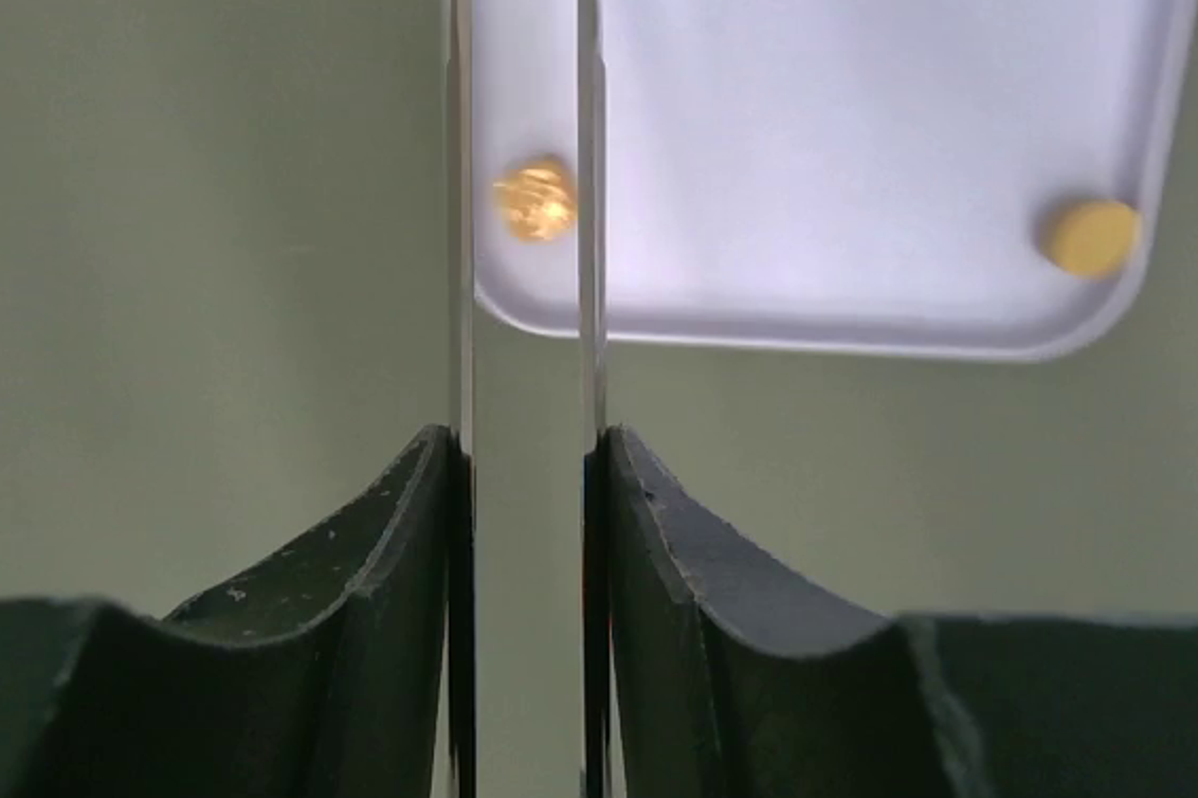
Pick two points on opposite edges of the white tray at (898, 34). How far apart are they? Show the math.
Actual size ≈ 17.6 cm
Opposite edges: (608, 86), (1180, 86)
Size in pixels = 1180 - 608 = 572 px
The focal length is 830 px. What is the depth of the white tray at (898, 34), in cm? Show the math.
Depth = focal length × actual size / size in pixels = 830 × 17.6 / 572 = 25.5 cm
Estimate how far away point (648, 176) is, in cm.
28.5
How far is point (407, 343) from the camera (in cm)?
31.5
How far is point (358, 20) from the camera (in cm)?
29.0
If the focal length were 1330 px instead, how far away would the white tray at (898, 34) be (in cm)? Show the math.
Depth = focal length × actual size / size in pixels = 1330 × 17.6 / 572 = 40.9 cm
